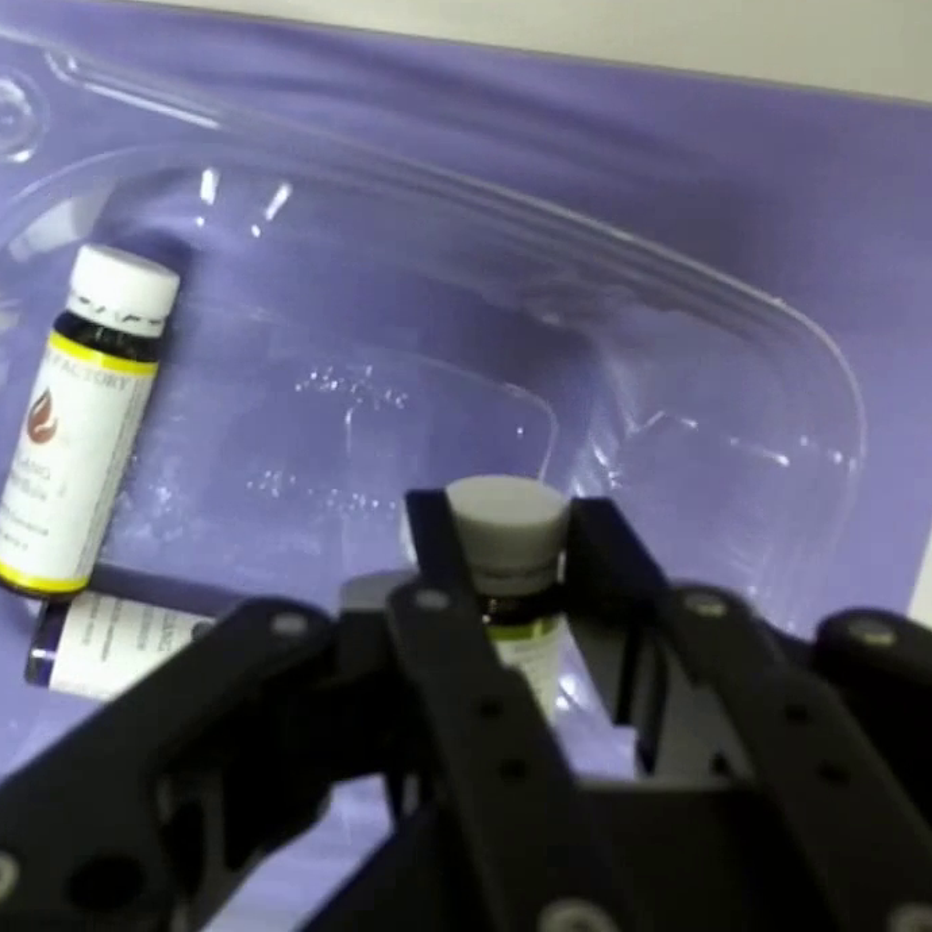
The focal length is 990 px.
Which of these is tinier in real life, the lid near x=123, y=285 or the small bottle near x=88, y=400?
=> lid
If the lid near x=123, y=285 had to go to where the small bottle near x=88, y=400 is, what would the move be in the camera's left/right, up/down and forward/back directions? (in metres) Positive means right and down and forward.
=> (-0.008, 0.024, 0.004)
